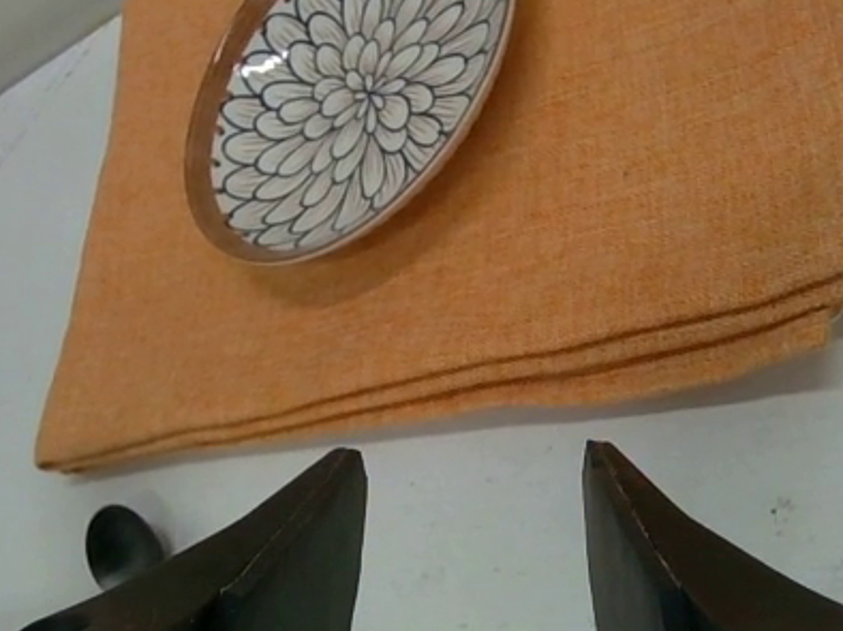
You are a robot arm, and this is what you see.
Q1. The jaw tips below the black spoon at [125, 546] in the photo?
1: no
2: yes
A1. 1

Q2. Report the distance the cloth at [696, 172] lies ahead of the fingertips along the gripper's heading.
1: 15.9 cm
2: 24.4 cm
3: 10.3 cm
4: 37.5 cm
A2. 1

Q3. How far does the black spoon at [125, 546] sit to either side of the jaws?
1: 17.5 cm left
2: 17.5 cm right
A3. 1

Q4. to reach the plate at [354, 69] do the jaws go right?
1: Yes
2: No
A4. 2

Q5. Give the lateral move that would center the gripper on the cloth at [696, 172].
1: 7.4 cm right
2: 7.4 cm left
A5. 1

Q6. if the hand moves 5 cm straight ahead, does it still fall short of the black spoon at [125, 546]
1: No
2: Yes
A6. 2

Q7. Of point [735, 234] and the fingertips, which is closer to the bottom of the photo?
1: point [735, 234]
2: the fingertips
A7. 2

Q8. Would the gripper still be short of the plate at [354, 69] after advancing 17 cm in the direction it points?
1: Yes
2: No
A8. 1

